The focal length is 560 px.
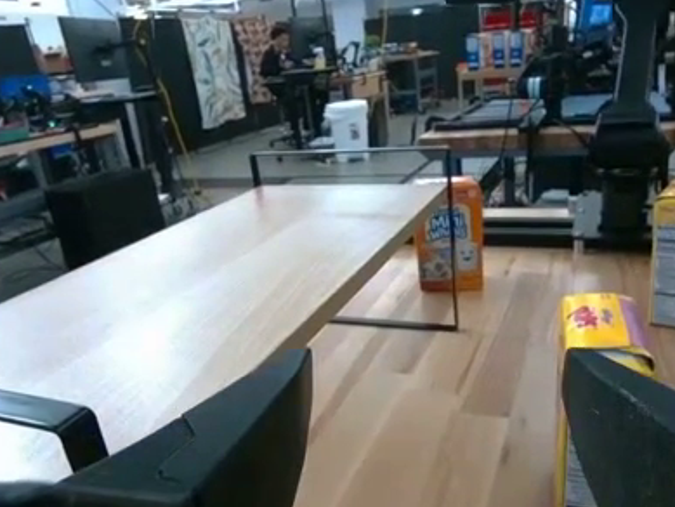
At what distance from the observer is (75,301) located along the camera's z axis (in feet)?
1.10

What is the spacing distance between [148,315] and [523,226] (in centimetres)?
60.4

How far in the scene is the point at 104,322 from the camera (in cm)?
30.0

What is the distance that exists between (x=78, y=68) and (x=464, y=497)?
4.69 m

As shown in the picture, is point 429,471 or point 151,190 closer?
point 429,471

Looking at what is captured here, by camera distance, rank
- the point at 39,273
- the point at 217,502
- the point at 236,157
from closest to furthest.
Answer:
the point at 217,502
the point at 39,273
the point at 236,157

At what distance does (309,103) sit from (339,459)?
5.39 meters

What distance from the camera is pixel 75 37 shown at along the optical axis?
4.32 m

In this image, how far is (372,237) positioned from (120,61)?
4.74m

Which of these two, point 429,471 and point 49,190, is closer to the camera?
point 429,471

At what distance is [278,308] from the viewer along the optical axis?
0.949 ft

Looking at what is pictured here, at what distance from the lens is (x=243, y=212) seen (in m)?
0.49

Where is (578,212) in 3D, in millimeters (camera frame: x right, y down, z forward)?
(338, -57, 758)

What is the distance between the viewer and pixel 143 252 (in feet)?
1.35

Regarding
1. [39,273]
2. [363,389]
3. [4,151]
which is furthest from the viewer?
[39,273]

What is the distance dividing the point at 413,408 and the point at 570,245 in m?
0.40

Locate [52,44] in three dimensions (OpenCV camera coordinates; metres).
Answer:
(-2.189, -1.618, 4.648)

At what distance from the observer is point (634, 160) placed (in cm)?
63.8

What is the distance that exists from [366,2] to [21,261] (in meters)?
3.46

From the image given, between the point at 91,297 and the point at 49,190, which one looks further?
the point at 49,190

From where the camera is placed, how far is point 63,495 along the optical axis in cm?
4.0

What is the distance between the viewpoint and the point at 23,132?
3.36 metres

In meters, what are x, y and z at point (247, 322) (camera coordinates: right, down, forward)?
(-0.043, 0.033, 0.278)
